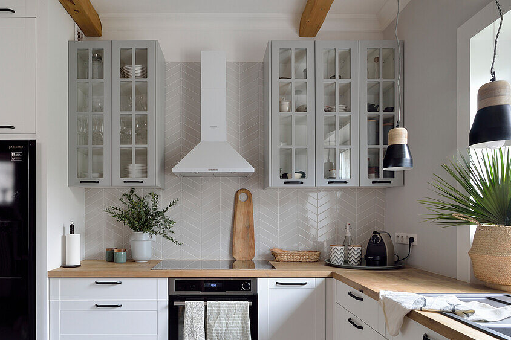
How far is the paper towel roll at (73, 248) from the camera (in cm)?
259.8
